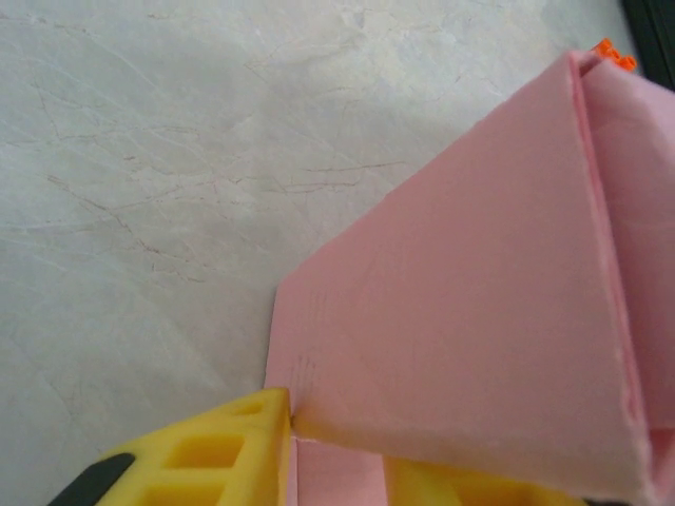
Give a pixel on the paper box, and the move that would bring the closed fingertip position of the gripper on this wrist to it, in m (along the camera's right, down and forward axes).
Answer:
[464, 317], offset (0.019, -0.026, -0.030)

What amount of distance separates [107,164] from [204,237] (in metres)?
0.035

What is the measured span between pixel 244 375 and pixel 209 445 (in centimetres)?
4.7

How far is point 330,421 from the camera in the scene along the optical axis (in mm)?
85

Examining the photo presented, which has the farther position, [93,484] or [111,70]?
[111,70]

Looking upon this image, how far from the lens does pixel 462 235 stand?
0.068 m

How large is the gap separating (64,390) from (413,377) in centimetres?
8.4

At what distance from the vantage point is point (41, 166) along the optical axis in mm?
112

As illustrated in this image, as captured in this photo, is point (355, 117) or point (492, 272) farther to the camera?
point (355, 117)

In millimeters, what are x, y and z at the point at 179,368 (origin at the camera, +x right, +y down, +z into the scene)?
(-41, 31, 111)

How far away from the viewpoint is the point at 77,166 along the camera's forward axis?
4.59 inches

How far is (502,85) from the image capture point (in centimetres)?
22.5

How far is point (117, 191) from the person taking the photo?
119 millimetres

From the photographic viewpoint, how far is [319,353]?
9.7 centimetres

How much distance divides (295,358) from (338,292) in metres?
0.022

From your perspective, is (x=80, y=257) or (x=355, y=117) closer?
(x=80, y=257)

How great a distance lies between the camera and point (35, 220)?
0.353ft

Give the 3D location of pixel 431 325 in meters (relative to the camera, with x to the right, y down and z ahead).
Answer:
(0.016, 0.012, 0.068)
